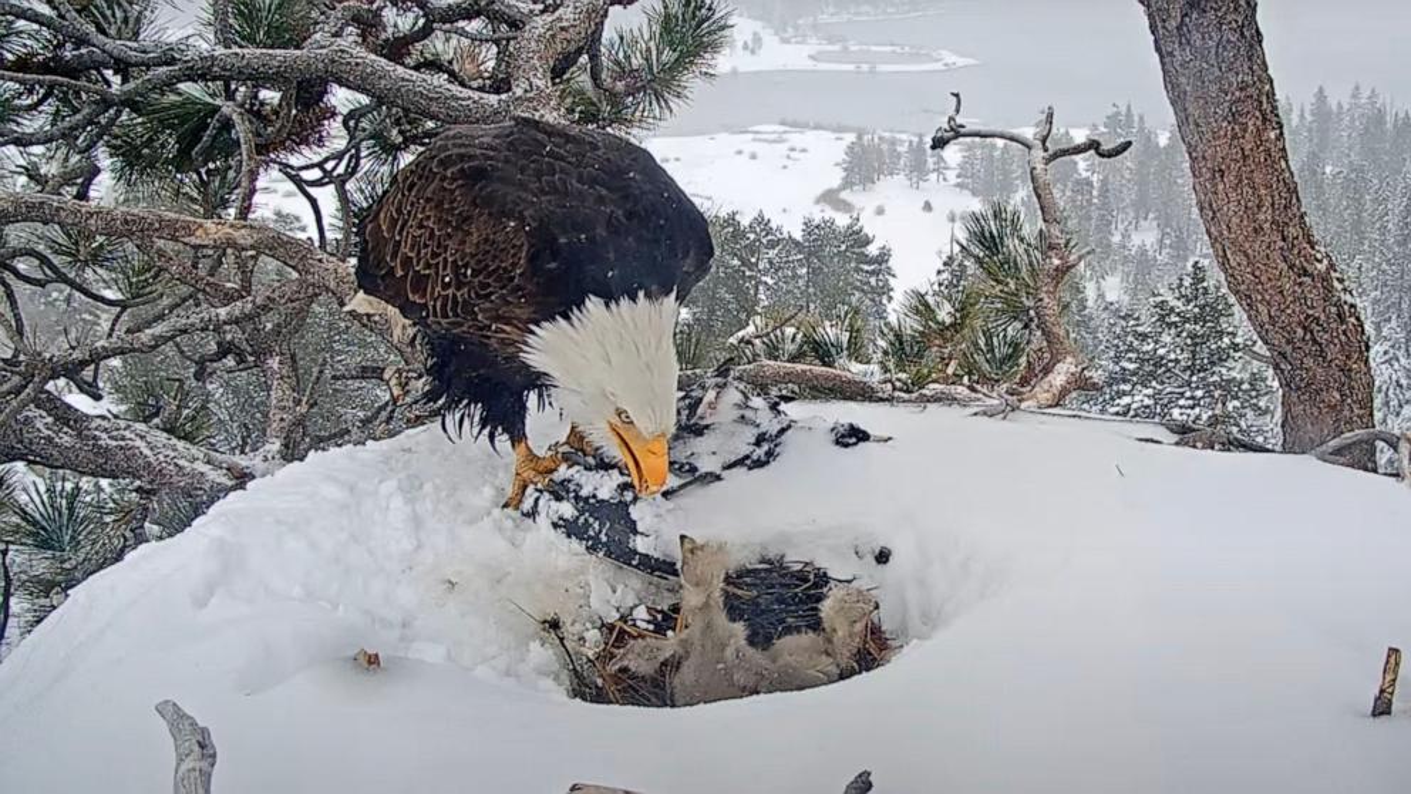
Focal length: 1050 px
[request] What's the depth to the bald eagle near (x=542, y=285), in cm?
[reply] Approximately 112.6 centimeters.
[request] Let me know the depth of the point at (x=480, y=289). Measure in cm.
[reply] Somewhere near 115.7 centimeters.
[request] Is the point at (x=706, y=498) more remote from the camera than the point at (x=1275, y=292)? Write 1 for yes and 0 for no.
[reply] 0
